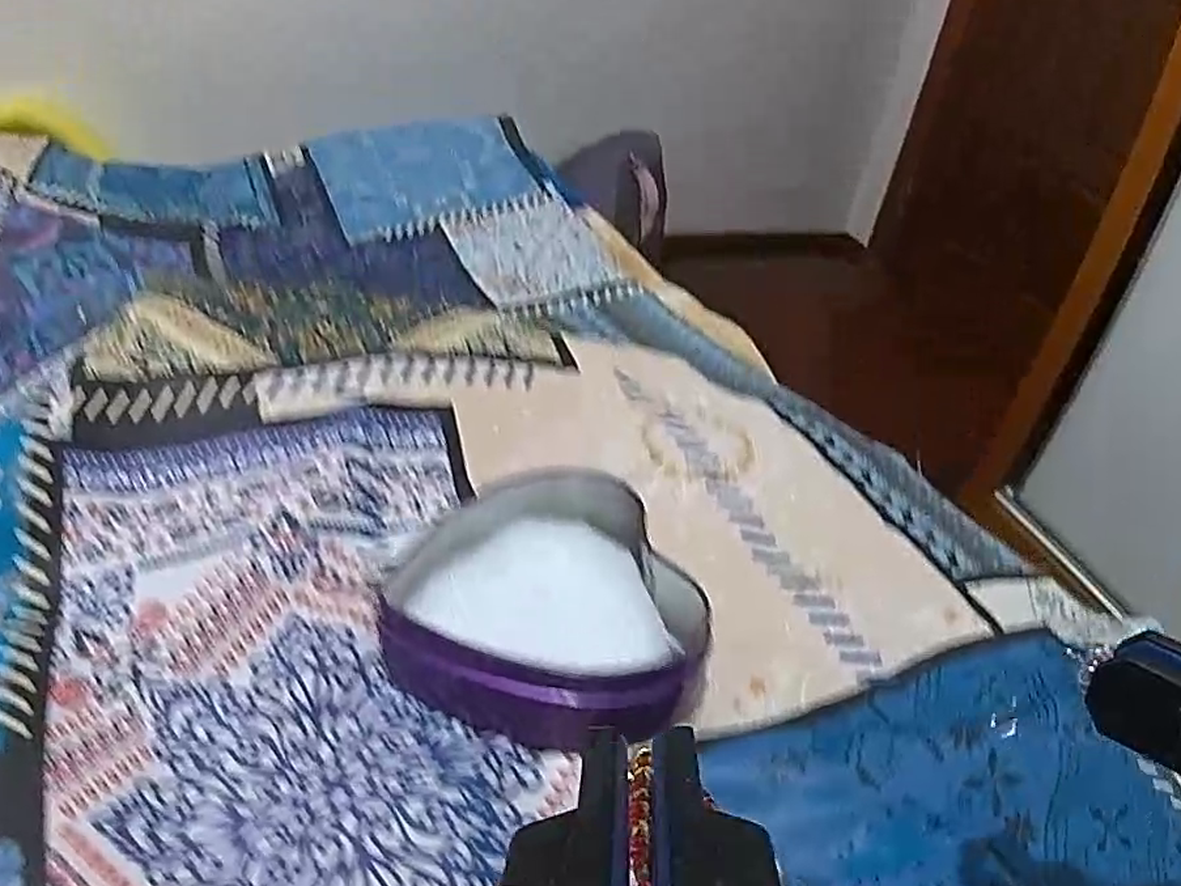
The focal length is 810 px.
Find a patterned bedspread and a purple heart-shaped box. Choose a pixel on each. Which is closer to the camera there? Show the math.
Patterned bedspread: at (63, 732), depth ≈ 19.0 cm
Purple heart-shaped box: at (543, 708), depth ≈ 22.8 cm
Depths: 19.0 < 22.8
Closer to the camera: patterned bedspread
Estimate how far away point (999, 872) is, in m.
0.217
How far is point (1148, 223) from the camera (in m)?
0.934
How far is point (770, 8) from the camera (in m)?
1.519
